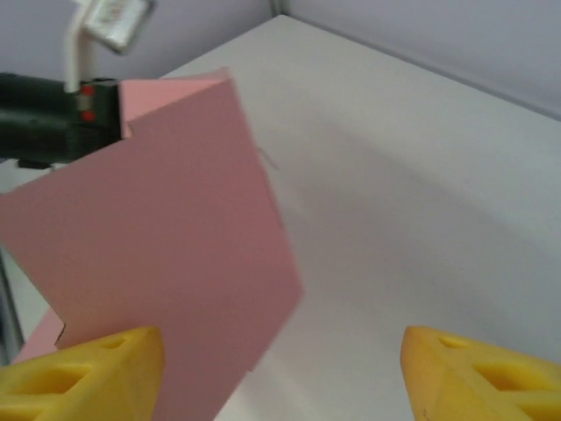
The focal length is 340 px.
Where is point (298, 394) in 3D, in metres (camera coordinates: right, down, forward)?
(0.015, 0.169, 0.312)

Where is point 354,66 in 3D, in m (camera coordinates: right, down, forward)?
(0.131, -0.260, 0.615)

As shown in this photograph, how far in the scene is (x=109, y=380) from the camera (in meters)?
0.066

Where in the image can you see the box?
[167, 246]

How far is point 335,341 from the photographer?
337mm

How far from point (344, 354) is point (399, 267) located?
0.368ft

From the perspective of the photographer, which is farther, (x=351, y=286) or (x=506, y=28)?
(x=506, y=28)

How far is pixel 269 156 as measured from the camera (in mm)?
511

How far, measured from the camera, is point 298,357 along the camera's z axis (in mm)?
332

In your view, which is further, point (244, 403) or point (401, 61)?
point (401, 61)

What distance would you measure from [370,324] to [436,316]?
0.065 metres

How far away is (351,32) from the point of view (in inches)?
27.68

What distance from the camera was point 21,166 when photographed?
247 mm

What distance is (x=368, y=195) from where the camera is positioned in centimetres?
43.7

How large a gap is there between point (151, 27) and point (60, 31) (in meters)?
0.163

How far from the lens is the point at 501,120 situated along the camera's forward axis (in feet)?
1.553

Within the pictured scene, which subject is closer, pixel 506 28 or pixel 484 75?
pixel 506 28

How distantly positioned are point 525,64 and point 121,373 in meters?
0.617
